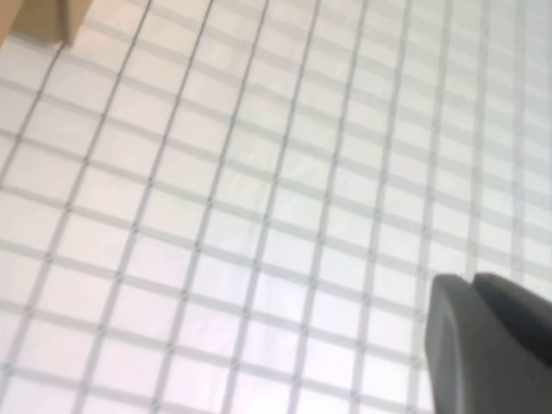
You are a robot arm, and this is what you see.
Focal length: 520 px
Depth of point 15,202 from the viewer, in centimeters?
37.3 cm
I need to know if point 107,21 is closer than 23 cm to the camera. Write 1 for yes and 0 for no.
0
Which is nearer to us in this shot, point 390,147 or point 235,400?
point 235,400
